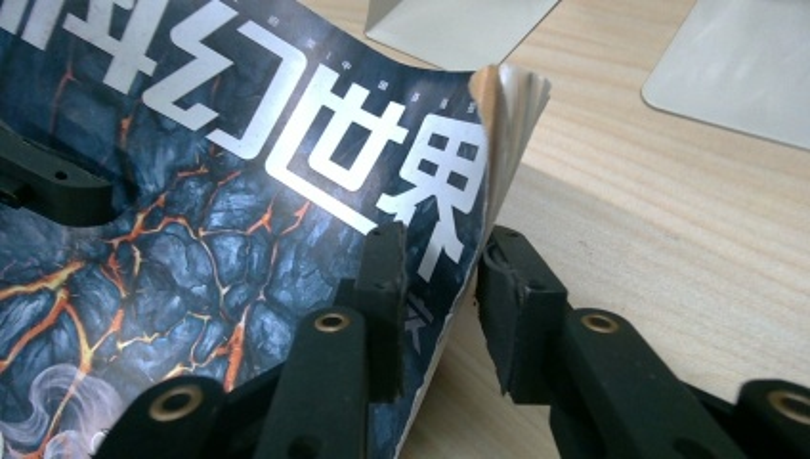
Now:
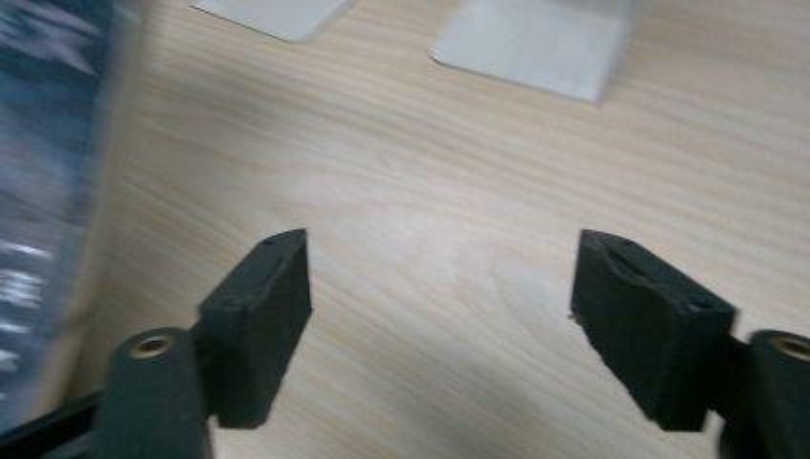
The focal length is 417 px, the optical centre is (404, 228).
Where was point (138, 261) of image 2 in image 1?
hidden
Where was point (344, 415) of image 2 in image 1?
out of view
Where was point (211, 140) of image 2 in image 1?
hidden
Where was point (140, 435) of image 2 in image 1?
on the gripper
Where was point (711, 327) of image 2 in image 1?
on the gripper
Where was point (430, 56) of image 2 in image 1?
[640, 97]
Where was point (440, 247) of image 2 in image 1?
hidden
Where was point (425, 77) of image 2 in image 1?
[633, 127]
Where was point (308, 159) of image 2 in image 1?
hidden
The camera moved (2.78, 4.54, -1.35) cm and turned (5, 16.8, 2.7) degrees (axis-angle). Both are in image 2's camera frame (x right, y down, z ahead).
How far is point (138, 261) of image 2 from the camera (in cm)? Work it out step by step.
In image 1: hidden, so can't triangulate
Estimated depth ≈ 15.5 cm
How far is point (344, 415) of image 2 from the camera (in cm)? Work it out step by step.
In image 1: out of view, so can't triangulate
Estimated depth ≈ 12.4 cm
